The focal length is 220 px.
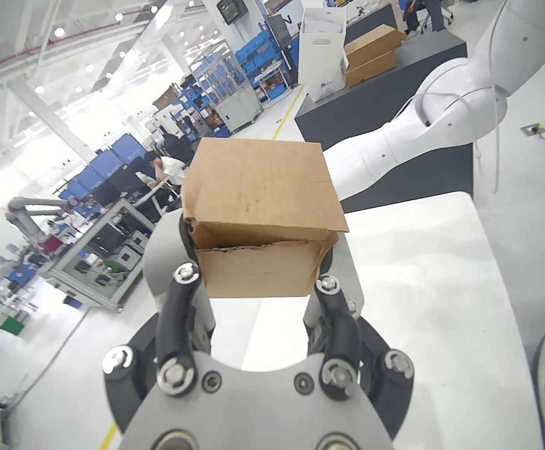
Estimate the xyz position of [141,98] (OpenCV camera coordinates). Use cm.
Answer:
(-411.2, -400.5, 649.0)

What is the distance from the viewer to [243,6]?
5494mm

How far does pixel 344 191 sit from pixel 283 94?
7.129 m

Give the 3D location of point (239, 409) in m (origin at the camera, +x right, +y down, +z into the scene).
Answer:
(-0.008, 0.046, 0.051)

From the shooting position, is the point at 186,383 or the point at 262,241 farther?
the point at 262,241

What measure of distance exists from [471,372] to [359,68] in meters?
1.149

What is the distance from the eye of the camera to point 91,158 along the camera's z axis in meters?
5.261

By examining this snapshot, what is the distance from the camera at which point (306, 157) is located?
0.134m

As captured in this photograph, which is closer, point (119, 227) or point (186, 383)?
point (186, 383)

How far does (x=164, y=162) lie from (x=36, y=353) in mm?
3833

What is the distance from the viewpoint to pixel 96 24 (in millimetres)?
5071

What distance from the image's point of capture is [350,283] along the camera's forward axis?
9.7 centimetres

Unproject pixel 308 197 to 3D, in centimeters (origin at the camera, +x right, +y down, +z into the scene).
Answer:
(1.8, -1.4, 11.2)

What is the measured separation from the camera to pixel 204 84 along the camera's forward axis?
5761 millimetres

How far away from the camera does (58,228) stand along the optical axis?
2.770 metres

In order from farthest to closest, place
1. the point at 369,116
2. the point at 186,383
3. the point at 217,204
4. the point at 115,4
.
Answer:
the point at 115,4, the point at 369,116, the point at 217,204, the point at 186,383

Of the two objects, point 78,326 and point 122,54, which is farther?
point 122,54

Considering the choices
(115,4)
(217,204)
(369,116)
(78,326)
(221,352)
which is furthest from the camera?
(115,4)

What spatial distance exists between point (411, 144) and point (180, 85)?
789.5cm

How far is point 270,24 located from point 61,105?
6.288 metres

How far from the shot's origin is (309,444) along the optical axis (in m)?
0.046

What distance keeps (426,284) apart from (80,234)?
344.4 cm

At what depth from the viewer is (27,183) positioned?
4.816 meters
